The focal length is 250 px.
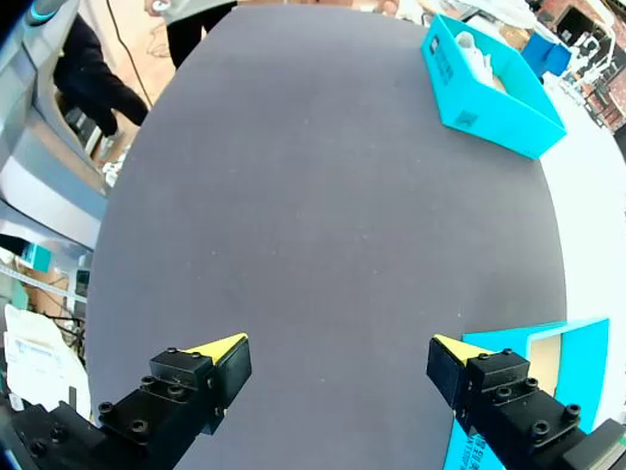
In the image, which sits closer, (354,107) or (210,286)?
(210,286)

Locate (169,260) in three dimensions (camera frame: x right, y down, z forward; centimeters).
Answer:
(-21.9, 3.6, 33.7)

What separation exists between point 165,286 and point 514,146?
0.752 metres

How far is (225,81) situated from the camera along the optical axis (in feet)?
1.502

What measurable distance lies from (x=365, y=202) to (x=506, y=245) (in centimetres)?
28.1

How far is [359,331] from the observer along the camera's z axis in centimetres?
31.6

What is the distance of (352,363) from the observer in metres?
0.302

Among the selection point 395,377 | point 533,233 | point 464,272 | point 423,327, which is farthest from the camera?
point 533,233

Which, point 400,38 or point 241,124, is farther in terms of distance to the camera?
point 400,38

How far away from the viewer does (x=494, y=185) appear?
40.1 centimetres

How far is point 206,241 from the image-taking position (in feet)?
1.142

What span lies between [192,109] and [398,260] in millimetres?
488

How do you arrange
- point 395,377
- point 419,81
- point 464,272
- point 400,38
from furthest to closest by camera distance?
point 400,38
point 419,81
point 464,272
point 395,377

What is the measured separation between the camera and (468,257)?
352mm

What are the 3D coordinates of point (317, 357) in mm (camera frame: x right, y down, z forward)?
(3, 161, 304)

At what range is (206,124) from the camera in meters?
0.417

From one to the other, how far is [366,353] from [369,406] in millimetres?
80

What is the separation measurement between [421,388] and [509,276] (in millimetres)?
255

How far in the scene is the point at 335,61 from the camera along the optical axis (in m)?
0.489

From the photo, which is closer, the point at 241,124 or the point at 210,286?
the point at 210,286

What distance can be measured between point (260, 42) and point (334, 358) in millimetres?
731

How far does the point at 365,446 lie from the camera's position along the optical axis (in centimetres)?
26.0

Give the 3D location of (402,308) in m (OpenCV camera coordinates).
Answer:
(0.124, 0.103, 0.326)
